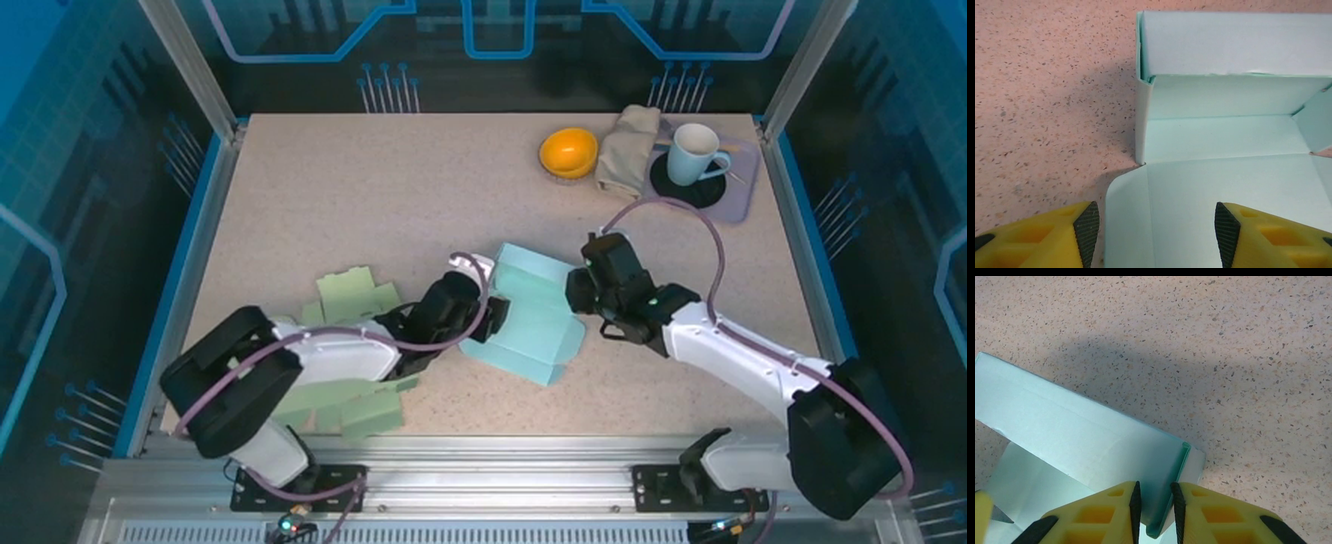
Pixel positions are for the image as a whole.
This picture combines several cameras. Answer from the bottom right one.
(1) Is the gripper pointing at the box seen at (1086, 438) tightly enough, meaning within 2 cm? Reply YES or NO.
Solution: NO
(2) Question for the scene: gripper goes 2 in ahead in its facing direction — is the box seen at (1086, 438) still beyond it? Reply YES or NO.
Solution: NO
